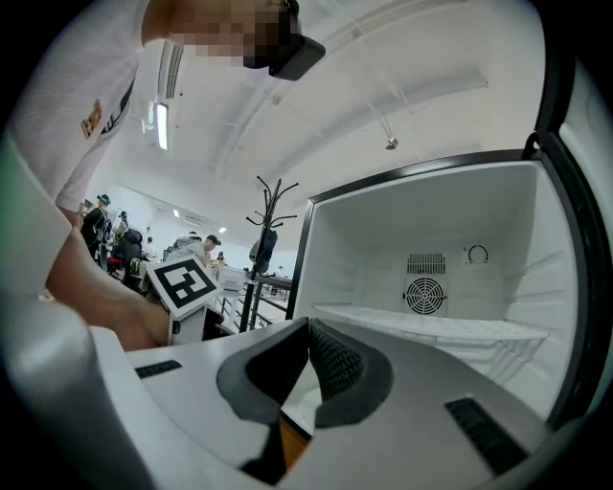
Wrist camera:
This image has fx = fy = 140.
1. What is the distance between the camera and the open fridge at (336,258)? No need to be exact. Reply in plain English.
Looks like 13 inches.
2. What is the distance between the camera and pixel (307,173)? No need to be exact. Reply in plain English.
Looks like 133 inches.
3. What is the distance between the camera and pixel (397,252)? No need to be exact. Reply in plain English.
Looks like 14 inches.
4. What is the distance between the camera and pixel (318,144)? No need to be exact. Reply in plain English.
Looks like 102 inches.
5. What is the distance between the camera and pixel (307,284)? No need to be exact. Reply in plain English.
Looks like 11 inches.
